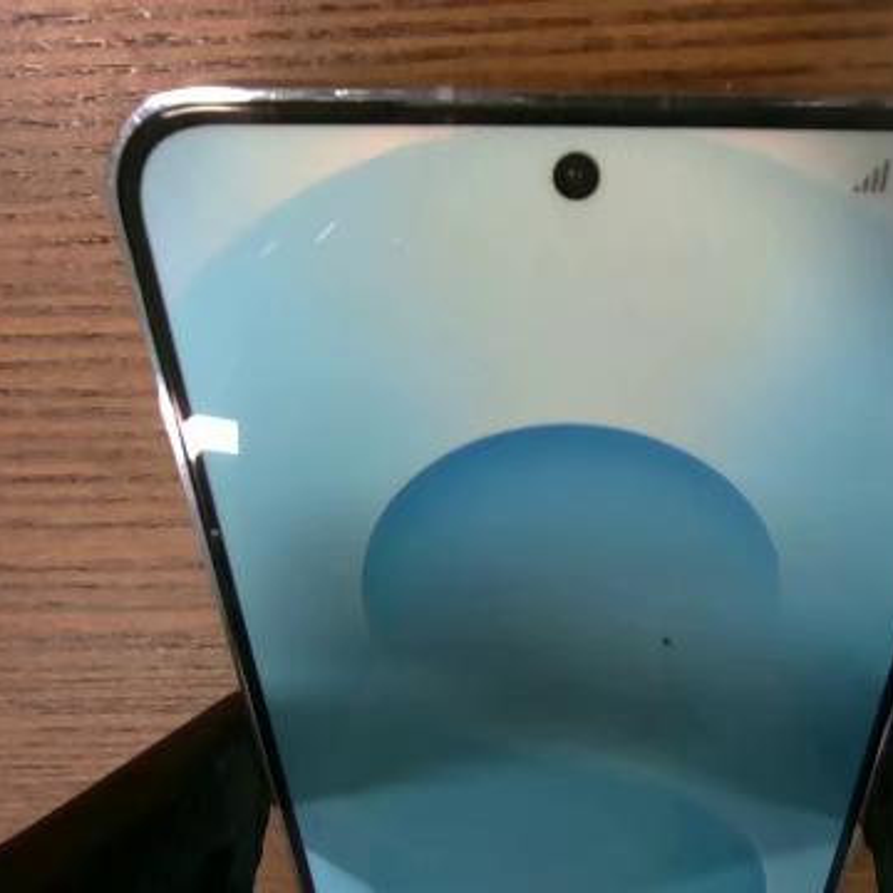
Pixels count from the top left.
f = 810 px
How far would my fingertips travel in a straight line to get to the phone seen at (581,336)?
Distance is 2 in.
